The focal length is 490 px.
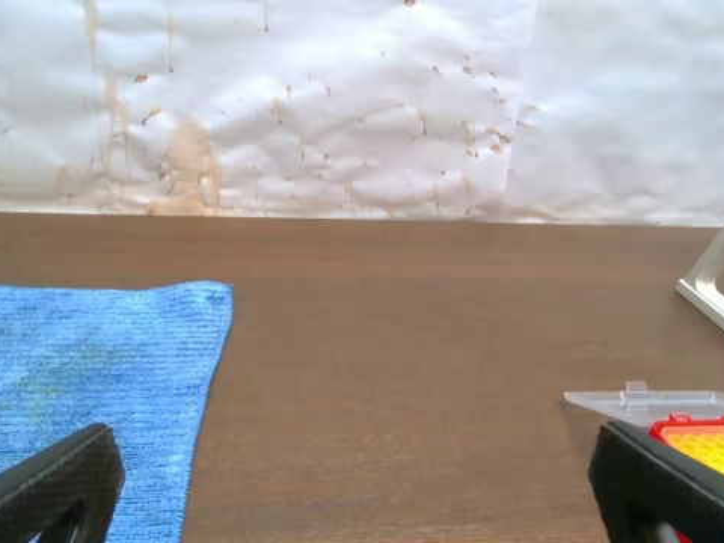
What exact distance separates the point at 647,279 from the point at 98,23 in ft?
2.139

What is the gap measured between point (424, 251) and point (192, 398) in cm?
32.1

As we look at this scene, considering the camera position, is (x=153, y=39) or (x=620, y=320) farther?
(x=153, y=39)

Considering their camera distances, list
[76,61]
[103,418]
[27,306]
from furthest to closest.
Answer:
[76,61] → [27,306] → [103,418]

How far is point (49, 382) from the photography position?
13.30 inches

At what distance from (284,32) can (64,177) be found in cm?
31.1

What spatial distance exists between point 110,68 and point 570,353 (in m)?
0.547

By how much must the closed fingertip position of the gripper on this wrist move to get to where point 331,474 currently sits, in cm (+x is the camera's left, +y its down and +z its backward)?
(1.6, 8.7, -19.8)

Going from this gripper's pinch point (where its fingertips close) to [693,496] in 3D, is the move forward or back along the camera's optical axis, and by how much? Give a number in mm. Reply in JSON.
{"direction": "back", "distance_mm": 28}

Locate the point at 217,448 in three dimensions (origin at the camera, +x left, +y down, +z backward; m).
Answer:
(0.091, 0.111, -0.303)

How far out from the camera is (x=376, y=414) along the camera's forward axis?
0.341 m

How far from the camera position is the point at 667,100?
0.621 metres

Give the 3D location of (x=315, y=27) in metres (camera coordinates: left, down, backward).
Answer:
(0.051, -0.267, -0.534)

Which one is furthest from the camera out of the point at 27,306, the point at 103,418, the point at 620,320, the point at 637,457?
the point at 620,320

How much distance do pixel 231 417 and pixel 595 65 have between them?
0.567 metres

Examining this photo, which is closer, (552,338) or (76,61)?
(552,338)

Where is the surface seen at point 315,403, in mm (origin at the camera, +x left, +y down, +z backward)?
(33, 93, -344)

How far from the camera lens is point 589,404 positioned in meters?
0.361

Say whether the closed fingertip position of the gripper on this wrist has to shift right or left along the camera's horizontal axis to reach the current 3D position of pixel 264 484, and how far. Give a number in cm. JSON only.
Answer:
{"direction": "left", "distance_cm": 5.4}

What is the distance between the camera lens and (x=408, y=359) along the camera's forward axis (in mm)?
396

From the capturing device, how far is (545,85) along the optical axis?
23.37 inches

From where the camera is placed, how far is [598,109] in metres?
0.615

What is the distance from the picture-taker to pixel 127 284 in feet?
1.500

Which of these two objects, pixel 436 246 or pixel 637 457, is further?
pixel 436 246

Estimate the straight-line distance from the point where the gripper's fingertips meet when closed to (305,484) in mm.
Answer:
213

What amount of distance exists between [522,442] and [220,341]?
0.781 ft

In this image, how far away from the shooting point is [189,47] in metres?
0.524
